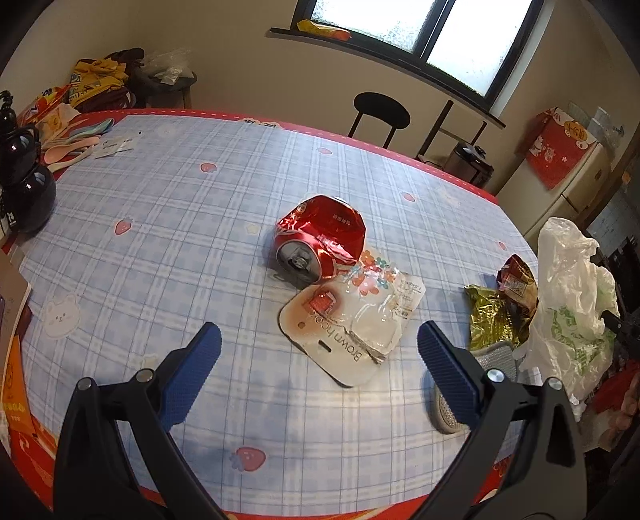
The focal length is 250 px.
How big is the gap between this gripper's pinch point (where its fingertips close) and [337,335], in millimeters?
109

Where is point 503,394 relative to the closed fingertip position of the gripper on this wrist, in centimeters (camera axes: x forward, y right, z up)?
(-7.8, 5.9, -0.9)

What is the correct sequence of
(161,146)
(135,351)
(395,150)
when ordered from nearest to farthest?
1. (135,351)
2. (161,146)
3. (395,150)

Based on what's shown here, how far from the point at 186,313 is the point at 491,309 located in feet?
1.271

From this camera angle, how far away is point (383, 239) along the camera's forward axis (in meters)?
0.345

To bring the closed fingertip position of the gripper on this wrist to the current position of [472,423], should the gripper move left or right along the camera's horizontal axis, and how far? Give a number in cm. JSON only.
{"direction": "right", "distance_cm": 5.0}

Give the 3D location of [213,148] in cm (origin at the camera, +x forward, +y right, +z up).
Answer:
(37.1, -18.5, 18.8)

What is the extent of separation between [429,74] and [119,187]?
1553 millimetres

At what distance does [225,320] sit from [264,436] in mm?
114

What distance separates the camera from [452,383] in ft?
0.240

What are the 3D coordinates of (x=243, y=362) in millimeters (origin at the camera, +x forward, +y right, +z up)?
(198, -69, -95)

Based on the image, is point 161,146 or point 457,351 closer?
point 457,351

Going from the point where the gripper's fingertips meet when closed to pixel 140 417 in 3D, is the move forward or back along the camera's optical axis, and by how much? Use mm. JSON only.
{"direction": "back", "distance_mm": 87}

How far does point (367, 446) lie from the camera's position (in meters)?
0.176

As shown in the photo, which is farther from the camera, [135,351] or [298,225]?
[298,225]

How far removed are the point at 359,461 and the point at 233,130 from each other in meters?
0.549

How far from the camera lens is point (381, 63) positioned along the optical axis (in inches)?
36.51

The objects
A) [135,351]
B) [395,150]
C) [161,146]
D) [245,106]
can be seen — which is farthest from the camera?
[395,150]

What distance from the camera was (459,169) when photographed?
115.0cm

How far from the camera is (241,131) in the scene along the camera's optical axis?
1.400 ft

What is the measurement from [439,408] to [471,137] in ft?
5.617

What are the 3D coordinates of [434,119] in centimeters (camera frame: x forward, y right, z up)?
(120.6, 69.1, 83.0)

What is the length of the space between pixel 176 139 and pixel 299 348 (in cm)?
41.7

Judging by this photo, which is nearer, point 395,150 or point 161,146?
point 161,146

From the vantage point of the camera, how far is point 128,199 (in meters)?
0.260

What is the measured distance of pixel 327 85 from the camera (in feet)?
3.334

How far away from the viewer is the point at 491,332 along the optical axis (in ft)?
0.897
